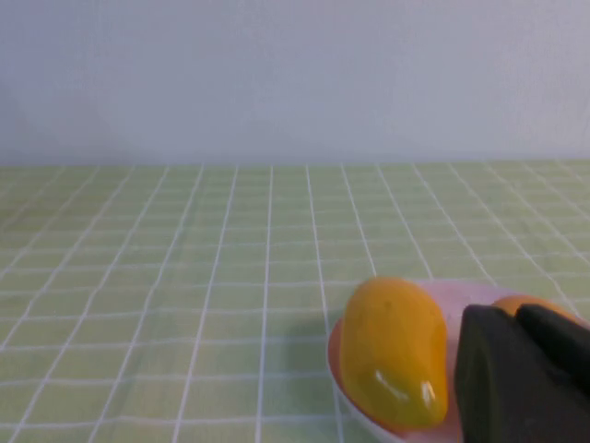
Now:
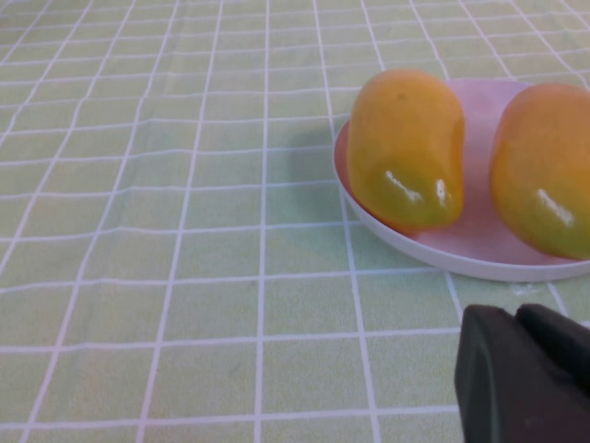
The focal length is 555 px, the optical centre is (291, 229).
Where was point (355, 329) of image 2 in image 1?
out of view
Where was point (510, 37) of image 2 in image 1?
[485, 240]
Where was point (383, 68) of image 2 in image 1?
[372, 265]
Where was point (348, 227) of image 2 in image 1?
[341, 421]
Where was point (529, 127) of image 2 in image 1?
hidden
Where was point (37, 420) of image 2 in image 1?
out of view
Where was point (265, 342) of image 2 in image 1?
out of view
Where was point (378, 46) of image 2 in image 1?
[368, 244]
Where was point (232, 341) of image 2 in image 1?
out of view
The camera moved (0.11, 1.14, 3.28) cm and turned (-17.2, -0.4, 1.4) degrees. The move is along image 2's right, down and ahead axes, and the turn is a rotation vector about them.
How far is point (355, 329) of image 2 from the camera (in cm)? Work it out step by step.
Same point in image 1: out of view, so can't triangulate
Estimated depth ≈ 26.2 cm
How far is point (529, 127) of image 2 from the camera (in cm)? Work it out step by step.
Same point in image 1: hidden, so can't triangulate
Estimated depth ≈ 27.9 cm
